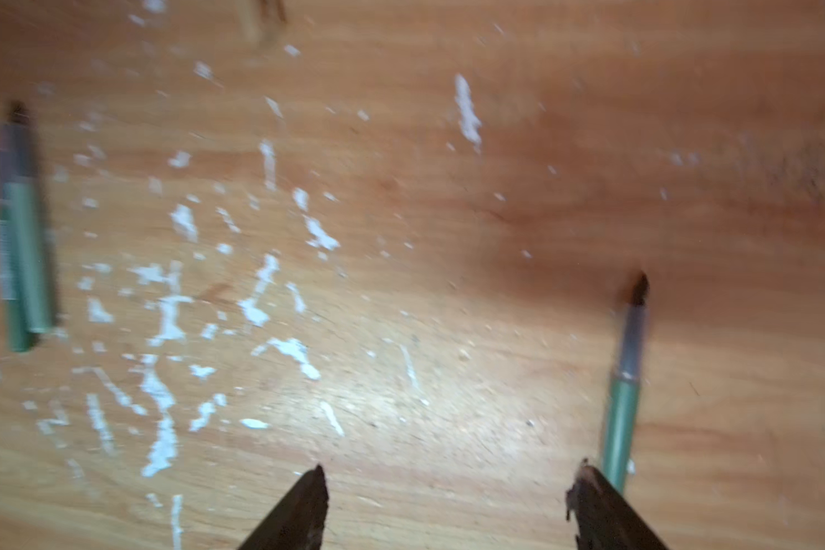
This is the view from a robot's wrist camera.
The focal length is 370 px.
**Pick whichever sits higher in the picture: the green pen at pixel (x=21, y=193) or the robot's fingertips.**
the green pen at pixel (x=21, y=193)

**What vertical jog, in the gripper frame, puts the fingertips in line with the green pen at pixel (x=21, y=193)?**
up 33mm

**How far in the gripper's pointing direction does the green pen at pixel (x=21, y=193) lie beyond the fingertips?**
143mm

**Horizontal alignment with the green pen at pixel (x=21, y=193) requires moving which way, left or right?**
left

